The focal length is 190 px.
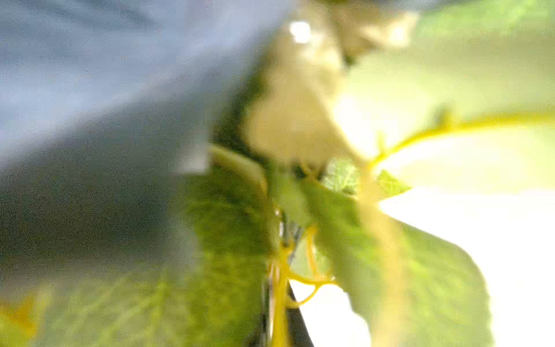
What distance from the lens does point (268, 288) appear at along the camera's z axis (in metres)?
0.07

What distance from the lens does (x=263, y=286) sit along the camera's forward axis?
2.77 inches

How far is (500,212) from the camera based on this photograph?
0.07 meters

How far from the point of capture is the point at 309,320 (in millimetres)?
97

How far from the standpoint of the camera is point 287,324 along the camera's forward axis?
66 millimetres

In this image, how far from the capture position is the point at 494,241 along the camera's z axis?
7.8 cm

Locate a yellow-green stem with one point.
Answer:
(279, 285)

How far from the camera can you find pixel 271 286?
72 mm
